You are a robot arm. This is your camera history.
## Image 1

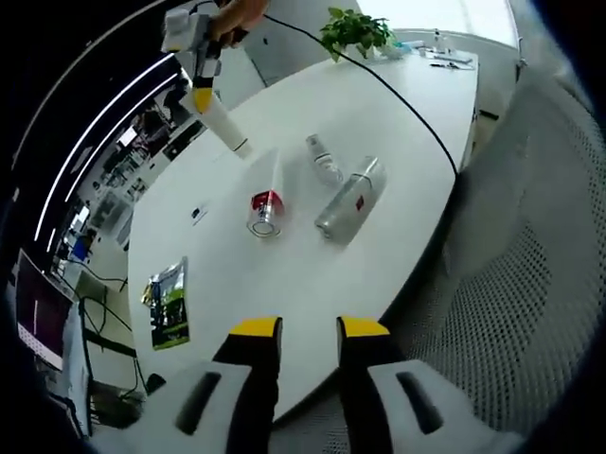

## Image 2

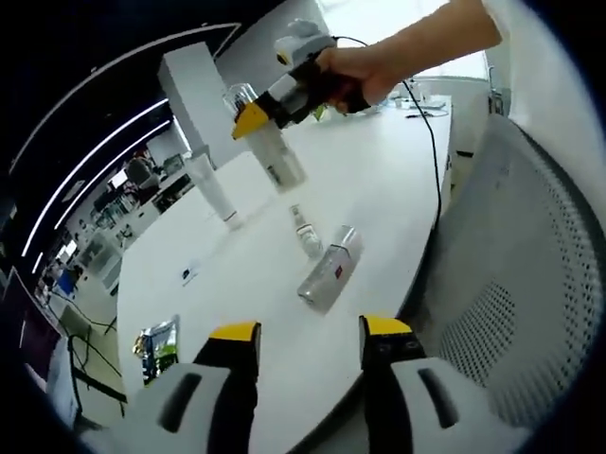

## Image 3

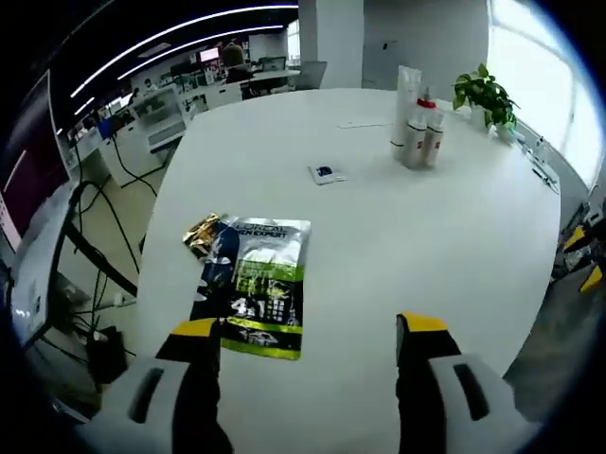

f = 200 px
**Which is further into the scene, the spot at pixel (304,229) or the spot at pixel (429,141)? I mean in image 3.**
The spot at pixel (429,141).

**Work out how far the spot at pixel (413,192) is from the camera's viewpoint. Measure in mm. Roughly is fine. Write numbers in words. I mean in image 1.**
Two hundred twenty-one millimetres.

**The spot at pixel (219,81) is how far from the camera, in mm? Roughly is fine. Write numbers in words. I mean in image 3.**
Two thousand thirty-four millimetres.

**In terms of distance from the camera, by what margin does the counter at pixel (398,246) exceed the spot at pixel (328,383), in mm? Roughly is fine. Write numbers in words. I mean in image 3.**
Eighty-eight millimetres.

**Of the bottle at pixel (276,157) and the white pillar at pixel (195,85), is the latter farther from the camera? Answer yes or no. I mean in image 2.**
Yes.

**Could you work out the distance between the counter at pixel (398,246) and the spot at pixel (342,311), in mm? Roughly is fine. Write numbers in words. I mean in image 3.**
One hundred three millimetres.

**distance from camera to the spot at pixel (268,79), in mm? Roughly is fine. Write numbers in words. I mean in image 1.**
Two thousand eight hundred seventy-one millimetres.

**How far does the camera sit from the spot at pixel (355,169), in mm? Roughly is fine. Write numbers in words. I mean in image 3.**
Three hundred twenty-four millimetres.

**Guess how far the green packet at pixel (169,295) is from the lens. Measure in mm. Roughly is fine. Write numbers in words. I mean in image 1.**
Two hundred seventy-four millimetres.

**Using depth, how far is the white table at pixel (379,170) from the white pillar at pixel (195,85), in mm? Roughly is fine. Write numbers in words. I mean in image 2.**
Three thousand nine millimetres.

